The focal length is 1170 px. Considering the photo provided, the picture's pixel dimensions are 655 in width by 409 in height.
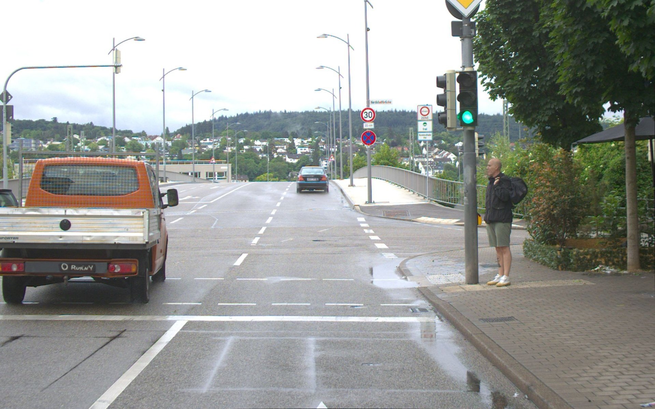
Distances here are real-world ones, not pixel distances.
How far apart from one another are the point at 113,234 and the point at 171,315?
4.07ft

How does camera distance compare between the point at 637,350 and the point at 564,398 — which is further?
the point at 637,350

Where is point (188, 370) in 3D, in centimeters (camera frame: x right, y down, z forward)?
(-115, 142, 984)

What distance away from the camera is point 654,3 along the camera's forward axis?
13374 mm

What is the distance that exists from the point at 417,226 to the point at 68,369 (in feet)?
91.8

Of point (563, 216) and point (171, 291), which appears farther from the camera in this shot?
point (563, 216)

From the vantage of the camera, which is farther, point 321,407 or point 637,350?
point 637,350

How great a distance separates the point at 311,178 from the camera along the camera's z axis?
6088 centimetres

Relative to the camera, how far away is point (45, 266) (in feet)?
44.8

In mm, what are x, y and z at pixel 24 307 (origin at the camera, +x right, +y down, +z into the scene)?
(-3799, 1353, 14779)

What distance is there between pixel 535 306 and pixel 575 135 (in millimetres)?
9005

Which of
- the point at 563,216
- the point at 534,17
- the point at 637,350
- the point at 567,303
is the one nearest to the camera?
the point at 637,350

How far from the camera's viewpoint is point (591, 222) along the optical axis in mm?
22355

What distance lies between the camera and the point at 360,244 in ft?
95.0

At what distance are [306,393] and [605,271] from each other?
10531 mm

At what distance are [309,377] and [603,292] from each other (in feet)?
22.4

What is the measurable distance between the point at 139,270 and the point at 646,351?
6.47 meters

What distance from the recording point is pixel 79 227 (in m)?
13.9

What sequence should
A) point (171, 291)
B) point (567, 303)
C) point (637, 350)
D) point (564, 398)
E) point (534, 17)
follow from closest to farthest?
point (564, 398)
point (637, 350)
point (567, 303)
point (171, 291)
point (534, 17)

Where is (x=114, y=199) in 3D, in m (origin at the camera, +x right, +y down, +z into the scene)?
(-2.90, -0.01, 16.06)

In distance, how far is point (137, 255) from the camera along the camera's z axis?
1469cm

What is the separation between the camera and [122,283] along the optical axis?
15.0 meters

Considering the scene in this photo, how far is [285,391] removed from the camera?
8.86 m
